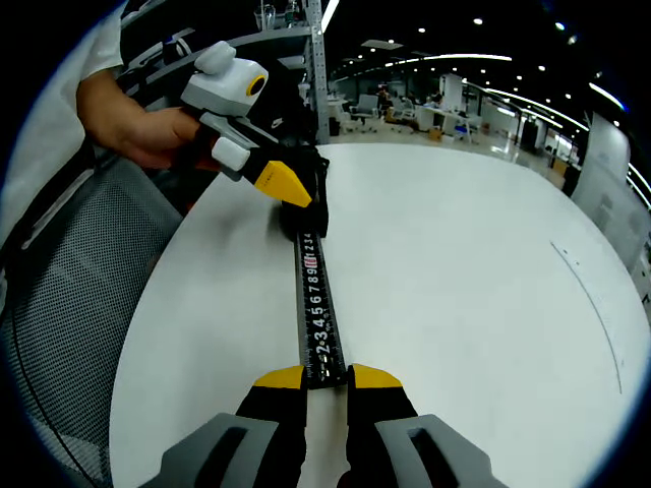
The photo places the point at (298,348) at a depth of 148 mm.
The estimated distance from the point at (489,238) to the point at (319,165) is 233 mm.
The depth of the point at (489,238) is 223 mm.
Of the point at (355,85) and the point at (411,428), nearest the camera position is the point at (411,428).
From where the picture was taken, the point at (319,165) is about 223 mm away.
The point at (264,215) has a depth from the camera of 286 mm.
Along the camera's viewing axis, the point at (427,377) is 121 mm out.
